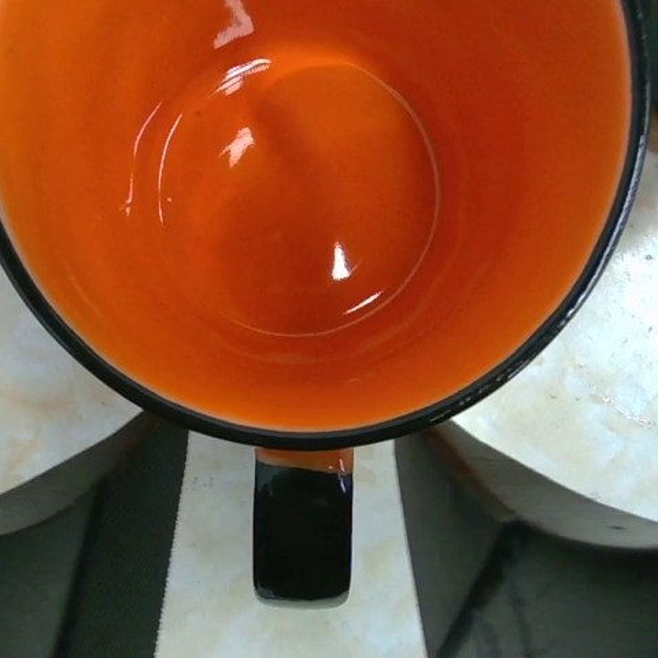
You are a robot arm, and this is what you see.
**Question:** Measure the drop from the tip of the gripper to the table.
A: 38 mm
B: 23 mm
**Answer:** B

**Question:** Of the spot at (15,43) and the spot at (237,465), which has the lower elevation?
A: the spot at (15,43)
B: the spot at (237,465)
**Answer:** B

